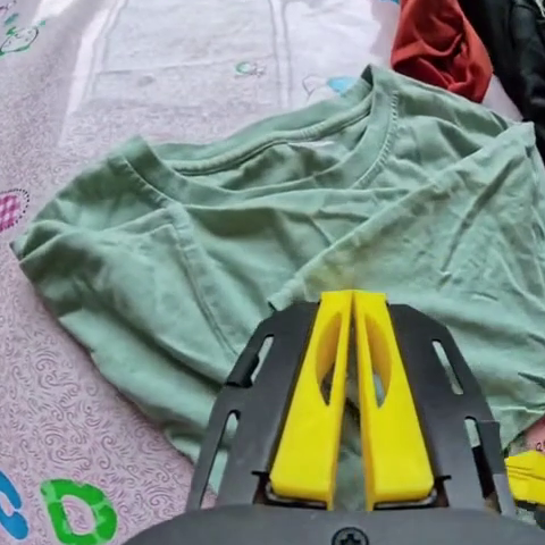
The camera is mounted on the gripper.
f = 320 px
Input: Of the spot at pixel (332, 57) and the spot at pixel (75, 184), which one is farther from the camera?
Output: spot at pixel (332, 57)
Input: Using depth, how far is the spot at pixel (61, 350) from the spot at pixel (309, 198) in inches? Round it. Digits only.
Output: 7
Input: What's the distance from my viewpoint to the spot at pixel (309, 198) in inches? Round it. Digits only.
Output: 8
